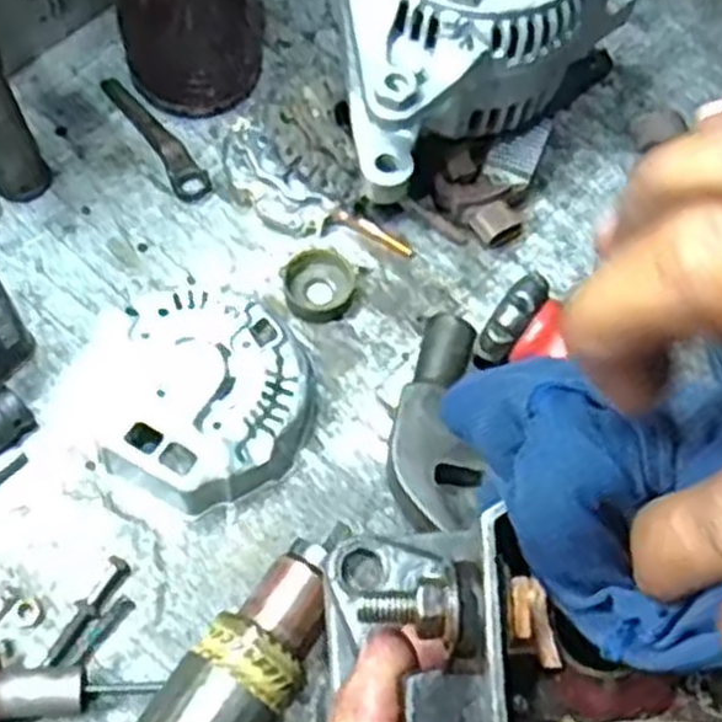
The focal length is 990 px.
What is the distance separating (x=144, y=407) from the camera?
1.550ft

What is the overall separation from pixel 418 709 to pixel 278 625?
0.24 m

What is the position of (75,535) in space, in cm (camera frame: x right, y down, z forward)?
(-13.9, 8.5, 47.9)

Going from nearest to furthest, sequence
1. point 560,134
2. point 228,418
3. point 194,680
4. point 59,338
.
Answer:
point 194,680 → point 228,418 → point 59,338 → point 560,134

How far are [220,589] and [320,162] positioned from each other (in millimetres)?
231

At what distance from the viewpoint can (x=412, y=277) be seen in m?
0.55

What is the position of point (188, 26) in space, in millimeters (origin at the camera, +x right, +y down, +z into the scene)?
(-94, -183, 534)

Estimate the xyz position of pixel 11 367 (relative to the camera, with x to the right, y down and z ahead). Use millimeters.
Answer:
(-182, 3, 511)

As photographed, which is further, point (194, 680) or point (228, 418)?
point (228, 418)

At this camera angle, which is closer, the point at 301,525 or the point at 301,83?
the point at 301,525

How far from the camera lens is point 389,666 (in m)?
0.21

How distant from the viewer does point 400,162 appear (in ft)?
1.71

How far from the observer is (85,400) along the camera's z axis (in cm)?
50.0

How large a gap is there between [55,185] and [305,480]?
23.2 centimetres

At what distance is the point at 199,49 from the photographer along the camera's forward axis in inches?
21.64

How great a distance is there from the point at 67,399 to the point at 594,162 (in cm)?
33.9

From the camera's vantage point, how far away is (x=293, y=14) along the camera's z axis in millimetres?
637

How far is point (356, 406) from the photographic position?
519 mm

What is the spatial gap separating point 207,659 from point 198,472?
0.286 ft

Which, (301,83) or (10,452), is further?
(301,83)

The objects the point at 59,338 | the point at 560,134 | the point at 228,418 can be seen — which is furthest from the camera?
the point at 560,134

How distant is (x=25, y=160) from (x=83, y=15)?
0.15 m

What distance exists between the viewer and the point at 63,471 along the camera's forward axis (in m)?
0.49
